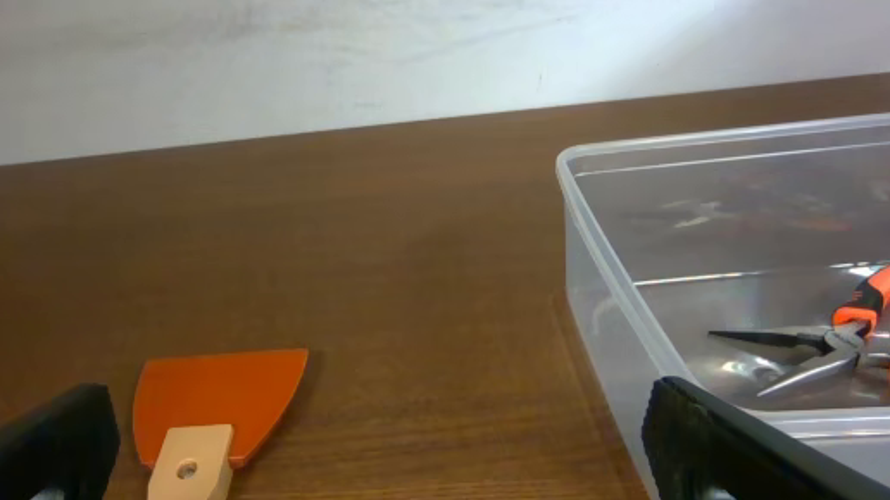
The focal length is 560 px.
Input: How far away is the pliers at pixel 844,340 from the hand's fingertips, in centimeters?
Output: It measures 30.3 cm.
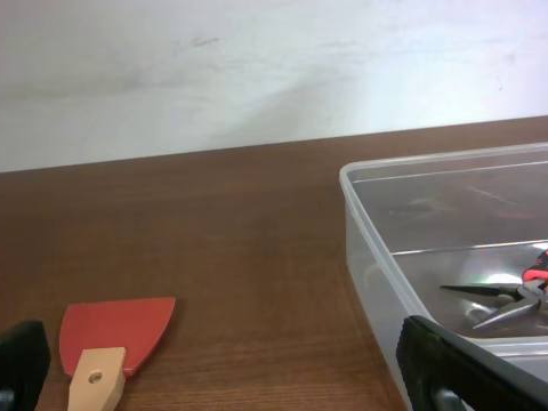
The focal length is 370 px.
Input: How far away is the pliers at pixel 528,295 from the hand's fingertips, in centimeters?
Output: It measures 29.8 cm.
